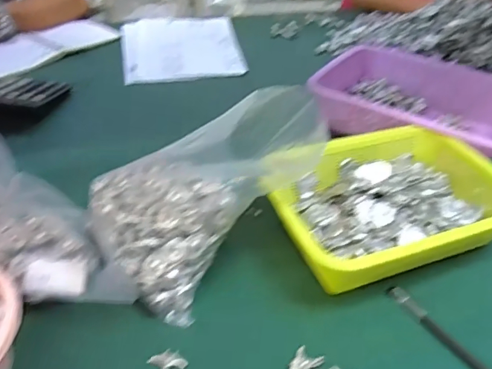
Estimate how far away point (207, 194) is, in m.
0.436
